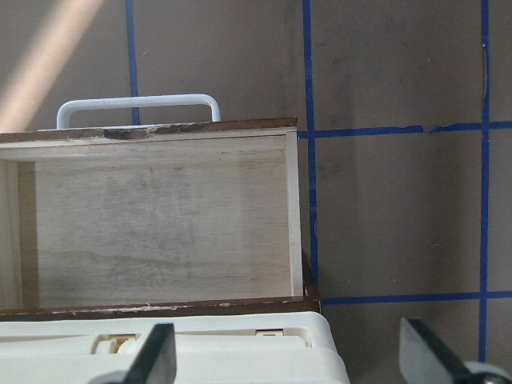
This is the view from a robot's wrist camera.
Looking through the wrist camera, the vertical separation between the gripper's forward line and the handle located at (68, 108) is 5in up.
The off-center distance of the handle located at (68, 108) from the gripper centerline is 8in left.
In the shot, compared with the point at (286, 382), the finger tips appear higher.
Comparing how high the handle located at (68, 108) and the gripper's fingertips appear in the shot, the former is higher.
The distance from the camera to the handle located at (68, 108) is 15in.
